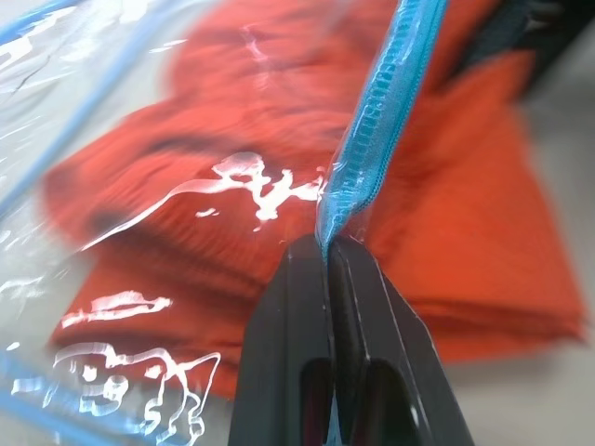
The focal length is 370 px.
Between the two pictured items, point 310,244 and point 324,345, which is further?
point 310,244

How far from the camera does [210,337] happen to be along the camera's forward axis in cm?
9.7

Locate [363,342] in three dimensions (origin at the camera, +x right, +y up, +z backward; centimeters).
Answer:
(1.1, -1.9, -5.9)

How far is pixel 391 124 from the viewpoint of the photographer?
0.310ft

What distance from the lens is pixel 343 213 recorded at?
0.291 feet

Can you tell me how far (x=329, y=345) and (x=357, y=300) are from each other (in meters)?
0.010

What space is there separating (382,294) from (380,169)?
38 mm

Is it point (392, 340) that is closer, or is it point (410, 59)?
point (392, 340)

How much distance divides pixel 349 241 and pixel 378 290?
0.016 meters

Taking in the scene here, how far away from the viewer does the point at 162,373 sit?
0.096 meters

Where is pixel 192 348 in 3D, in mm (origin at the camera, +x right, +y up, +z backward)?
(-28, -33, -97)

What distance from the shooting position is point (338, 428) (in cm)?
6.5

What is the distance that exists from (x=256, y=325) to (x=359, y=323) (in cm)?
1.8

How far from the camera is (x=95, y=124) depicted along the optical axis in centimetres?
19.9

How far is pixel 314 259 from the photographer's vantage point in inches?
2.98

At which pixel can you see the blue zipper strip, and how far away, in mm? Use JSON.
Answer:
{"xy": [377, 129], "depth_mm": 94}

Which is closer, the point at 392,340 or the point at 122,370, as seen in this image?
the point at 392,340

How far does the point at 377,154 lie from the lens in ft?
0.308
